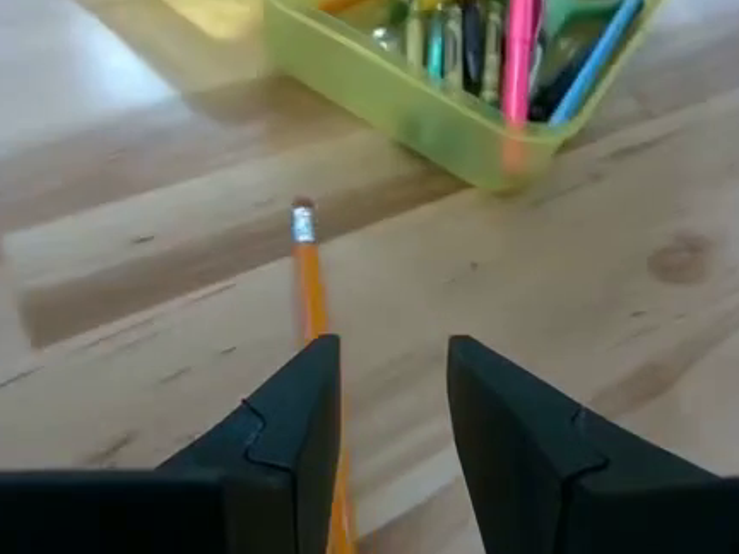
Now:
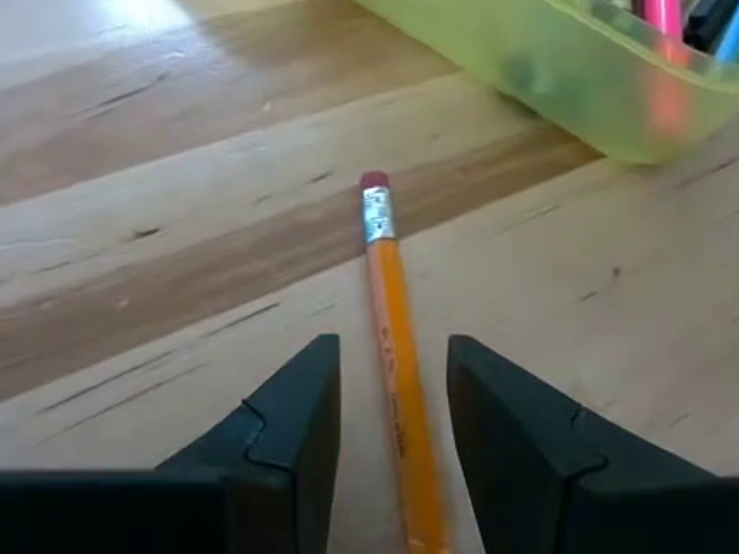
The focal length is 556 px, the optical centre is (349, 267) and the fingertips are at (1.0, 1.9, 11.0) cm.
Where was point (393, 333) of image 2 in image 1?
[310, 308]
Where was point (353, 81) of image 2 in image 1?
[293, 134]
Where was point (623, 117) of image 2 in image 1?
[482, 161]
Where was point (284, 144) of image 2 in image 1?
[241, 179]
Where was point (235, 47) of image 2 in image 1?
[207, 112]
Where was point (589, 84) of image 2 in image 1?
[455, 138]
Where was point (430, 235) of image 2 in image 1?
[341, 240]
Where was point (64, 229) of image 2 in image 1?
[88, 237]
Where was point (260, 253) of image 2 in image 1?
[221, 253]
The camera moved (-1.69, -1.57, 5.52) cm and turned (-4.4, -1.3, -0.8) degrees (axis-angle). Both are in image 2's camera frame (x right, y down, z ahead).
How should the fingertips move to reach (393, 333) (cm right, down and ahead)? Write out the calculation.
Match in image 1: (310, 308)
Lens distortion: small
With the camera's turn undone = (310, 308) rotated by (4.4, 1.3, 0.8) degrees = (322, 265)
Disparity in x = 322 - 393 = -71 px
Pixels from centre = 322 - 349 = -27 px
Depth = (focal length × move right - pixels from centre × move ahead) / disparity = (556 × (-1.69) - (-27) × 5.52) / (-71) = (-939.64 - (-149.04)) / (-71) = -790.6 / (-71) = 11.1 cm
Right of the camera = (x - centre x) × depth / focal length = (393 - 349) × 11.1 / 556 = 0.9 cm
Down from the camera = (y - centre y) × depth / focal length = (333 - 267) × 11.1 / 556 = 1.3 cm
From the fingertips = (right, down, depth) - fingertips = (0.9, 1.3, 11.1) - (1.0, 1.9, 11.0) = (-0.1, -0.6, 0.1) cm
If I closed now, would that point be between the fingertips? yes
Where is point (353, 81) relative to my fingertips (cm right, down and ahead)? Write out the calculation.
Match in image 1: (293, 134)
Lens distortion: small
With the camera's turn undone = (293, 134) rotated by (4.4, 1.3, 0.8) degrees = (307, 88)
Disparity in x = 307 - 353 = -46 px
Pixels from centre = 307 - 349 = -42 px
Depth = (focal length × move right - pixels from centre × move ahead) / disparity = (556 × (-1.69) - (-42) × 5.52) / (-46) = (-939.64 - (-231.84)) / (-46) = -707.8 / (-46) = 15.4 cm
Right of the camera = (x - centre x) × depth / focal length = (353 - 349) × 15.4 / 556 = 0.1 cm
Down from the camera = (y - centre y) × depth / focal length = (81 - 267) × 15.4 / 556 = -5.2 cm
From the fingertips = (right, down, depth) - fingertips = (0.1, -5.2, 15.4) - (1.0, 1.9, 11.0) = (-0.9, -7.1, 4.4) cm
If I closed now, would that point be between the fingertips? no
